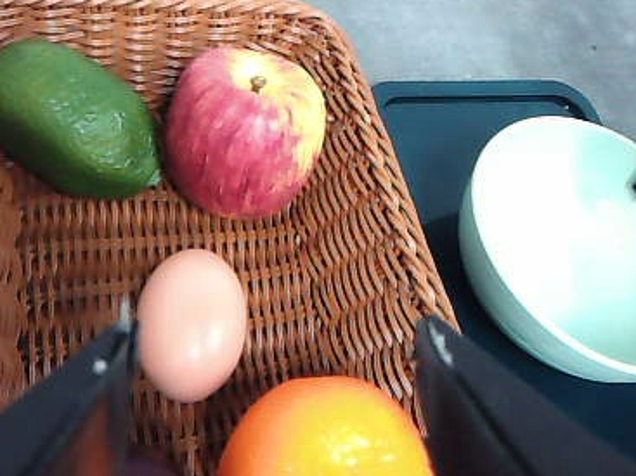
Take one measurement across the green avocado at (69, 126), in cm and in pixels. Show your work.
Real span ≈ 5.4 cm
Endpoints: (37, 173), (108, 71)
Span in pixels = √((108 − 37)² + (173 − 71)²) = 124 px
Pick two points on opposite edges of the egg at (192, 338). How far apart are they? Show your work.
Real span ≈ 5.9 cm
Endpoints: (192, 250), (192, 400)
Span in pixels = 400 − 250 = 150 px
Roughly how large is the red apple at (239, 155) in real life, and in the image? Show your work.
Real span ≈ 7.5 cm
Endpoints: (229, 214), (259, 52)
Span in pixels = √((259 − 229)² + (214 − 52)²) = 165 px
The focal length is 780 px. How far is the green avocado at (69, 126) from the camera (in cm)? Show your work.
Depth = focal length × real span ÷ span in pixels = 780 × 5.4 ÷ 124 = 34.0 cm
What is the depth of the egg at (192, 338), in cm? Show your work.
Depth = focal length × real span ÷ span in pixels = 780 × 5.9 ÷ 150 = 30.7 cm
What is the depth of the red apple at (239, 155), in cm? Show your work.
Depth = focal length × real span ÷ span in pixels = 780 × 7.5 ÷ 165 = 35.5 cm
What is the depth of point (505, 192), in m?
0.414
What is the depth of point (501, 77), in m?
0.517
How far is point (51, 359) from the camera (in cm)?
31.5
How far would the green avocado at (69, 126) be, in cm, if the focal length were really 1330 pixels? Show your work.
Depth = focal length × real span ÷ span in pixels = 1330 × 5.4 ÷ 124 = 57.9 cm
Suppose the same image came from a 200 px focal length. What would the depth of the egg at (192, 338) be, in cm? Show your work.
Depth = focal length × real span ÷ span in pixels = 200 × 5.9 ÷ 150 = 7.9 cm
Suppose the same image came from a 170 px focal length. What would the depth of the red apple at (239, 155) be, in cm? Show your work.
Depth = focal length × real span ÷ span in pixels = 170 × 7.5 ÷ 165 = 7.7 cm
